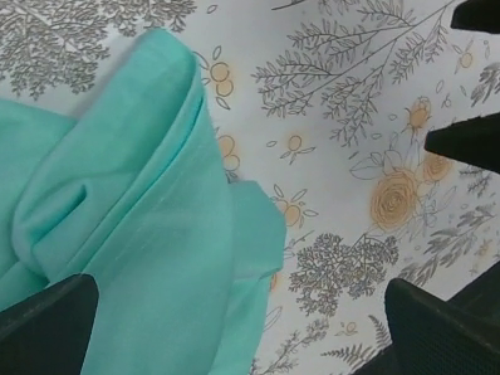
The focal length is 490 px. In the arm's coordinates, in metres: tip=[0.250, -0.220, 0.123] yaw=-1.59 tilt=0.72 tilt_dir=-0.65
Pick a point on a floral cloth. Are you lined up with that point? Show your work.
Floral cloth: at (314, 20)
Where the gripper would land, going straight down: (179, 236)
Error right in the picture ≈ 0.097 m
Error up in the picture ≈ 0.085 m
Picture right, in the arm's axes = (cos(yaw), sin(yaw)) = (cos(-1.59), sin(-1.59)) = (-0.019, -1.000)
Picture up, in the arm's axes = (-sin(yaw), cos(yaw)) = (1.000, -0.019)
Move = error right · picture right + error up · picture up = 0.097 · (-0.019, -1.000) + 0.085 · (1.000, -0.019) = (0.083, -0.099) m
Goal = tip + move = (0.250, -0.220) + (0.083, -0.099) = (0.333, -0.319) m
Length of the move = √(0.083² + (-0.099)²) = 0.129 m
Lined up (within 0.02 m)? 0.129 ≥ 0.02, so no
